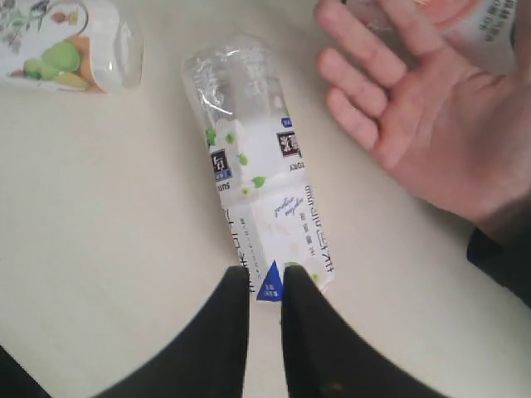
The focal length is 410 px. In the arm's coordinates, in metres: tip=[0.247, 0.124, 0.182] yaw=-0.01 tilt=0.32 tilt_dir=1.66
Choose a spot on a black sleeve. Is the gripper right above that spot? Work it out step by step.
Black sleeve: at (508, 263)
Where the gripper would land: (266, 230)
Gap right in the image: about 0.131 m
Gap up in the image: about -0.011 m
Image right, in the arm's axes = (cos(yaw), sin(yaw)) = (cos(-0.01), sin(-0.01)) = (1.000, -0.010)
Image up, in the arm's axes = (-sin(yaw), cos(yaw)) = (0.010, 1.000)
Move = gap right * image right + gap up * image up = 0.131 * (1.000, -0.010) + (-0.011) * (0.010, 1.000) = (0.131, -0.012) m
Target = tip + move = (0.247, 0.124) + (0.131, -0.012) = (0.378, 0.112) m
Length of the move = sqrt(0.131^2 + (-0.012)^2) = 0.132 m
Lined up (within 0.02 m)? 0.132 >= 0.02, so no
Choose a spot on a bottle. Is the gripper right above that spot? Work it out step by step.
Bottle: at (231, 78)
Where the gripper would land: (266, 230)
Gap right in the image: about -0.024 m
Gap up in the image: about 0.093 m
Image right, in the arm's axes = (cos(yaw), sin(yaw)) = (cos(-0.01), sin(-0.01)) = (1.000, -0.010)
Image up, in the arm's axes = (-sin(yaw), cos(yaw)) = (0.010, 1.000)
Move = gap right * image right + gap up * image up = -0.024 * (1.000, -0.010) + 0.093 * (0.010, 1.000) = (-0.023, 0.093) m
Target = tip + move = (0.247, 0.124) + (-0.023, 0.093) = (0.224, 0.217) m
Length of the move = sqrt((-0.023)^2 + 0.093^2) = 0.096 m
Lined up (within 0.02 m)? 0.096 >= 0.02, so no
